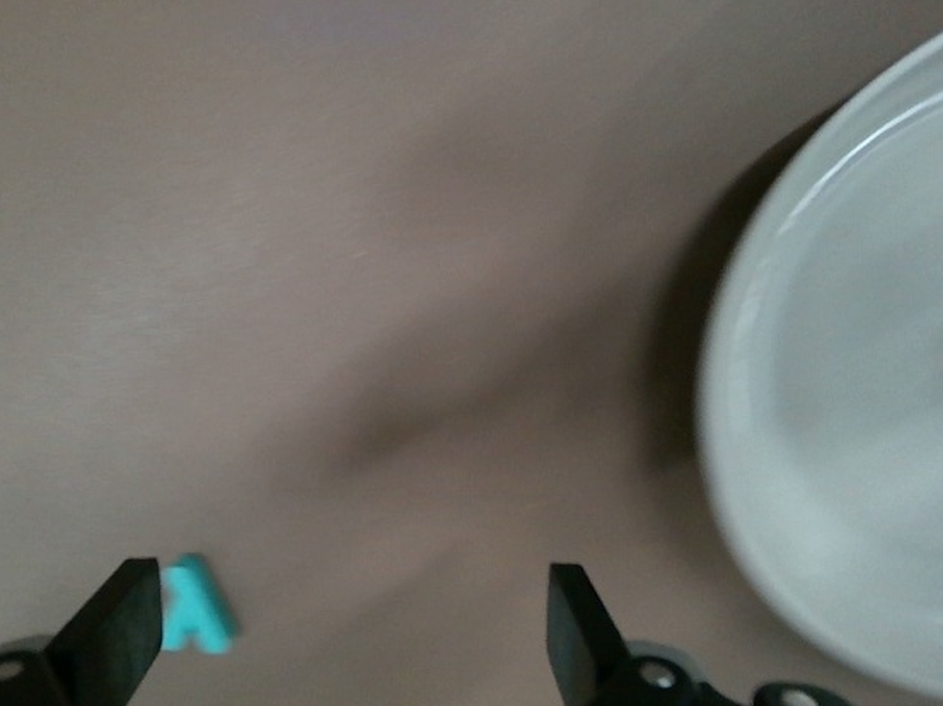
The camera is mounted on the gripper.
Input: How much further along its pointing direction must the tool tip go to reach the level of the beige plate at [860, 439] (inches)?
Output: It's 1.4 in.
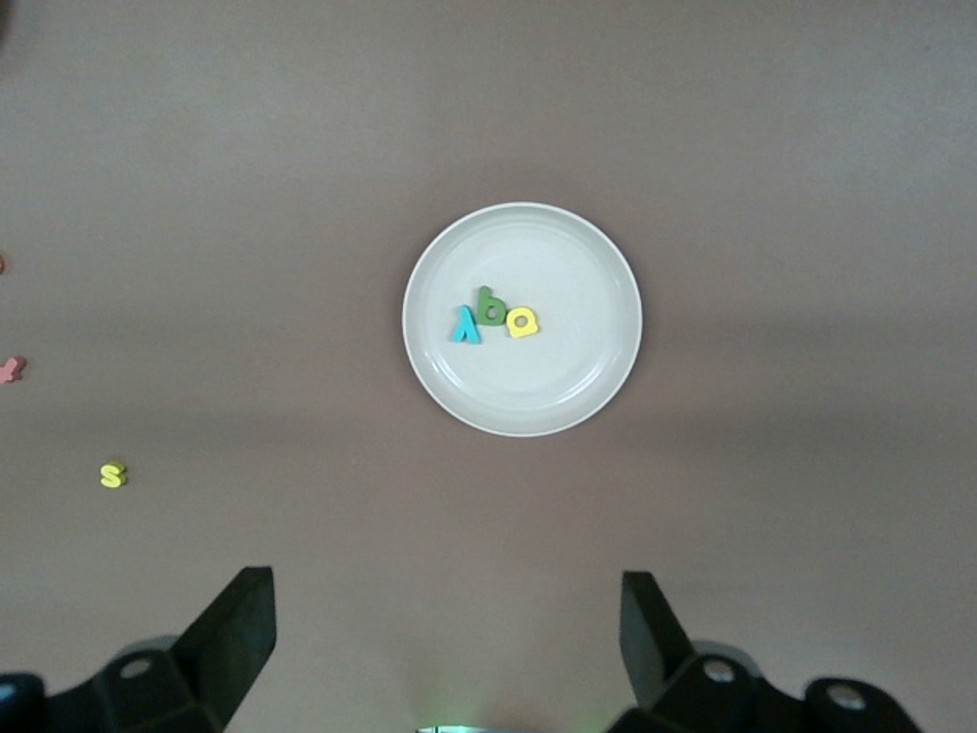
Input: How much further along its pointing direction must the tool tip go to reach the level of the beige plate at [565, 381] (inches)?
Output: It's 14.2 in.
